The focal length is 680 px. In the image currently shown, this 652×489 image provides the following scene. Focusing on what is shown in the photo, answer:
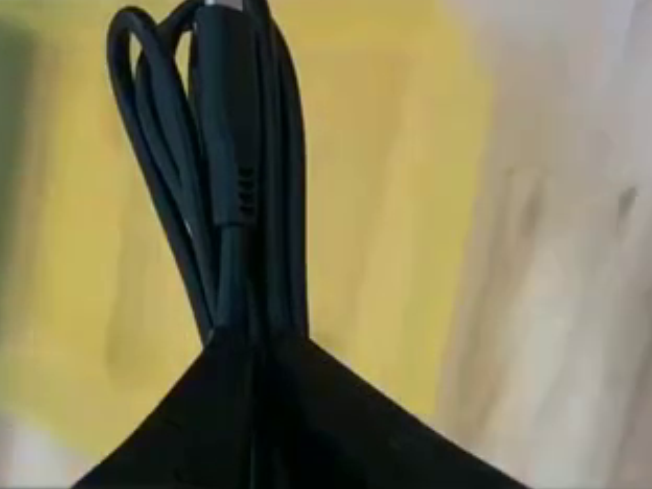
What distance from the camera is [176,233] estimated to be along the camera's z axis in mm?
118

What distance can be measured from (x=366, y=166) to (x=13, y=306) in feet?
0.720

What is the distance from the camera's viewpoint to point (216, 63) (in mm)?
115

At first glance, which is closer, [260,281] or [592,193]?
[260,281]

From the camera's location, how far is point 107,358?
1.118 ft

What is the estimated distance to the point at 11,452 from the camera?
0.387 meters

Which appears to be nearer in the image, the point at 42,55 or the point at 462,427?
the point at 462,427

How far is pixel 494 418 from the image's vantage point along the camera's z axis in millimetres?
254

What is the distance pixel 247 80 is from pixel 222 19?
0.038 ft

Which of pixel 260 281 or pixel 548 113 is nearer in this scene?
pixel 260 281

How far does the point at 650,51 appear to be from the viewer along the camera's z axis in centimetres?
22.8

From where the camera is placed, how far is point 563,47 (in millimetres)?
240

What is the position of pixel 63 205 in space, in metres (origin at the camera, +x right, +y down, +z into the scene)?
(-0.142, -0.021, 0.350)

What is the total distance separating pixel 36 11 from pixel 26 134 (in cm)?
7.8

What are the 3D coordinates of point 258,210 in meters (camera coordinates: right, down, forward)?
(-0.012, -0.006, 0.116)

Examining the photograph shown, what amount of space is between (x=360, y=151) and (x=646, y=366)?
12.2cm

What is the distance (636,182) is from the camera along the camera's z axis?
0.760 feet

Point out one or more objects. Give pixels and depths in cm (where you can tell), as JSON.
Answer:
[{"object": "yellow bin", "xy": [13, 195], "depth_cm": 33.7}, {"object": "cable", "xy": [233, 155]}]
